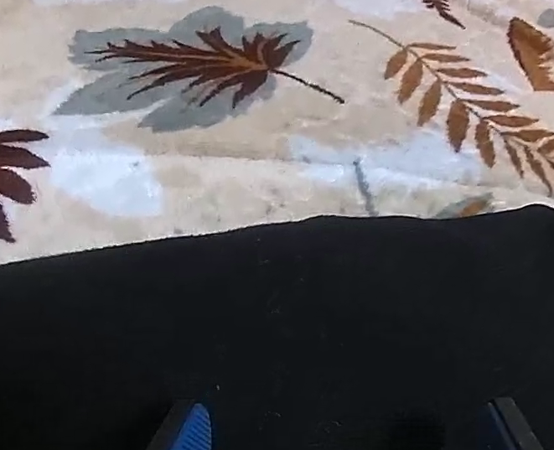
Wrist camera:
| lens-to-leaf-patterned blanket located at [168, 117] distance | 23.4 centimetres |
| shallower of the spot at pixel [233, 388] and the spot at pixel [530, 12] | the spot at pixel [233, 388] |
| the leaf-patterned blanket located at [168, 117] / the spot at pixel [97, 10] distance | 12.9 centimetres |
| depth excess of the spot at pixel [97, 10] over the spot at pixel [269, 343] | 16.6 centimetres |
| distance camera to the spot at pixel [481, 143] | 27.5 centimetres |
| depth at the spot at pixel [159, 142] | 22.1 centimetres |
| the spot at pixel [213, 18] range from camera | 31.4 centimetres |
